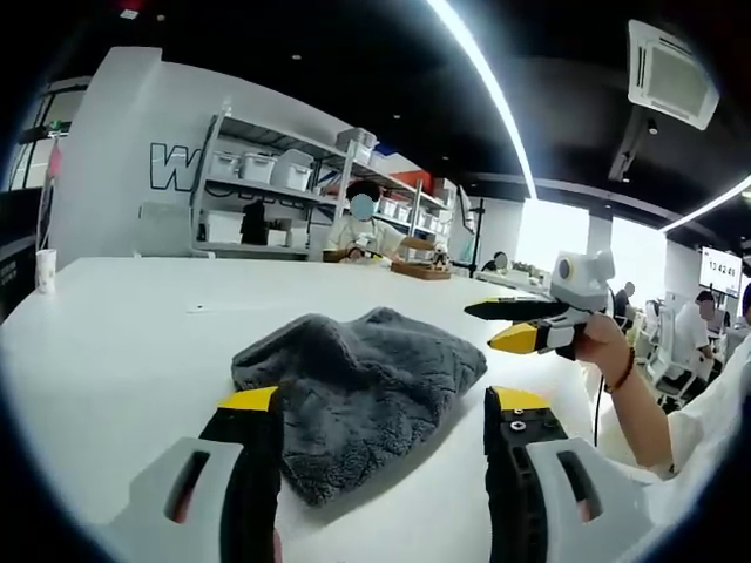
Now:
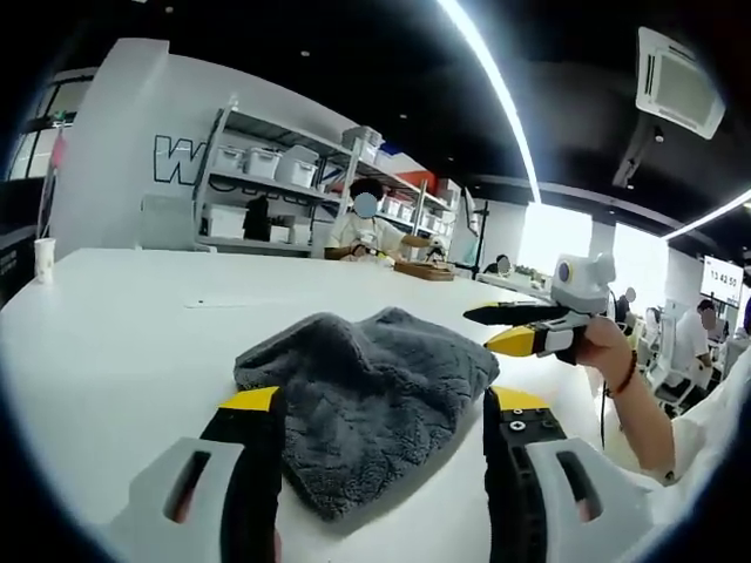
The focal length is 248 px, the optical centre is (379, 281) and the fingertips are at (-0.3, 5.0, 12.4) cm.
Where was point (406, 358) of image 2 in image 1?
[394, 355]
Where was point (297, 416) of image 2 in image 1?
[288, 410]
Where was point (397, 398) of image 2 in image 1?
[381, 392]
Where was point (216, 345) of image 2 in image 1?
[215, 348]
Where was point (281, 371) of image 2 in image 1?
[273, 368]
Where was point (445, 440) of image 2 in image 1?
[427, 433]
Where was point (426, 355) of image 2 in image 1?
[412, 353]
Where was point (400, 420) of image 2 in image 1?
[384, 413]
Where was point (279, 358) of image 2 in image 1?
[272, 356]
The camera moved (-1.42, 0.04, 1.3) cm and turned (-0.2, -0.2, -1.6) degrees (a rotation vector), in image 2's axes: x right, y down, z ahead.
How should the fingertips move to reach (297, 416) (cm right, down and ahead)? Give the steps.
Match in image 1: (288, 410)
Lens distortion: too large to triangulate
Depth: about 15.0 cm
Right of the camera: about -5.8 cm
Down from the camera: about 9.6 cm
Offset = (right, down, depth) - fingertips = (-5.8, 9.6, 15.0) - (-0.3, 5.0, 12.4) = (-5.5, 4.6, 2.6) cm
If I closed now, would that point be between the fingertips? no
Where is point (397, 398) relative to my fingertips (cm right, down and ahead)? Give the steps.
Match in image 1: (381, 392)
Lens distortion: too large to triangulate
Depth: about 18.5 cm
Right of the camera: about 1.4 cm
Down from the camera: about 9.5 cm
Offset = (right, down, depth) - fingertips = (1.4, 9.5, 18.5) - (-0.3, 5.0, 12.4) = (1.7, 4.5, 6.1) cm
If I closed now, would that point be between the fingertips? no
